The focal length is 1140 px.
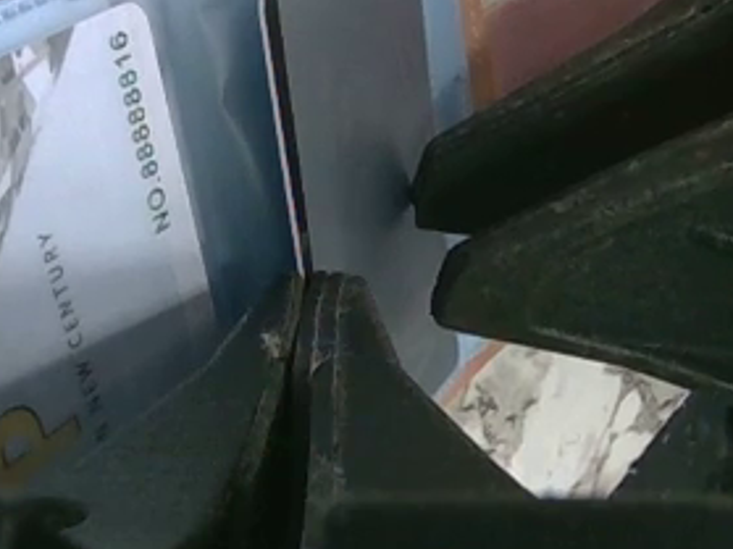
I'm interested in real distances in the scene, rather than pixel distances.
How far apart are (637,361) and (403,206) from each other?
4.3 cm

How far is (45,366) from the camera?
12.6cm

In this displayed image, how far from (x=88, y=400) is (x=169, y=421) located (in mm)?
40

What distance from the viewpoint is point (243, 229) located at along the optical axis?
14.8 cm

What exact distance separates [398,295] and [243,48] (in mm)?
50

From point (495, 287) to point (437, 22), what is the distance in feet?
0.173

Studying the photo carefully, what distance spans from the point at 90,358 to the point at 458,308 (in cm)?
5.1

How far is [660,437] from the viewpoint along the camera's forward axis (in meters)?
0.320

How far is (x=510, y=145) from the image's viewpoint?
0.174 metres

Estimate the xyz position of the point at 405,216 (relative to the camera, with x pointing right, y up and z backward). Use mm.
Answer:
(6, 9, -178)

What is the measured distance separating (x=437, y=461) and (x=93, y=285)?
57mm

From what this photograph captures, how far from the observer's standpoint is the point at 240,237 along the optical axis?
14.9 cm

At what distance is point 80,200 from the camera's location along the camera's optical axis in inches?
4.98

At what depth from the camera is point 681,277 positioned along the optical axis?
6.12 inches

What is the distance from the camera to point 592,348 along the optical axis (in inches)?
6.32

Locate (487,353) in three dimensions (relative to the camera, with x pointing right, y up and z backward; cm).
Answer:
(2.3, -1.5, -22.0)

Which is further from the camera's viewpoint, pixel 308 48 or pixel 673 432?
pixel 673 432

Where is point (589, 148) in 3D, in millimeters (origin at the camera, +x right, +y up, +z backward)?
(35, 20, -176)

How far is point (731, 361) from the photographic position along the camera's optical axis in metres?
0.165
